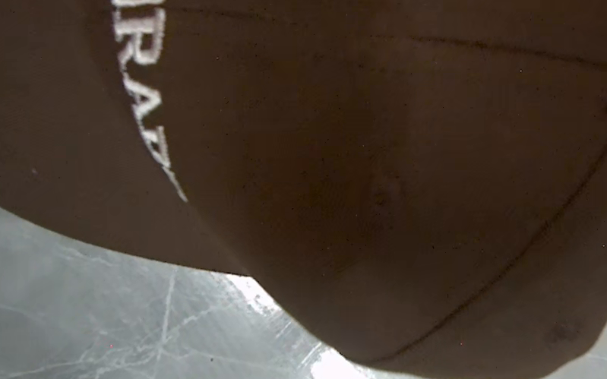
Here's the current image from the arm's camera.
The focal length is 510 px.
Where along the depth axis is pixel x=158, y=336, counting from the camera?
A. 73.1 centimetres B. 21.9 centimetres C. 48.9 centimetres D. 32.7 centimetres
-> B. 21.9 centimetres
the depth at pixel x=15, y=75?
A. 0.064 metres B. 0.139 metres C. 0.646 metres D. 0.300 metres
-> B. 0.139 metres
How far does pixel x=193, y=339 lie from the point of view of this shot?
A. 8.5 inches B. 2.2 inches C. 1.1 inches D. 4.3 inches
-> A. 8.5 inches
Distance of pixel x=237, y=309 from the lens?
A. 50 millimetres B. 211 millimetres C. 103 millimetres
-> B. 211 millimetres
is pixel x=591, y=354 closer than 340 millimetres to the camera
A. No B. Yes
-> B. Yes
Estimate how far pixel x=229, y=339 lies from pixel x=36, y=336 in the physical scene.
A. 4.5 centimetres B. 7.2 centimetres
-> B. 7.2 centimetres
